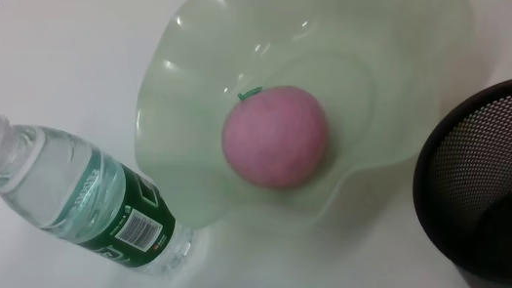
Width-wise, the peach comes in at 6.5 cm.
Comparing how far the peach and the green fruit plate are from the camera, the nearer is the peach.
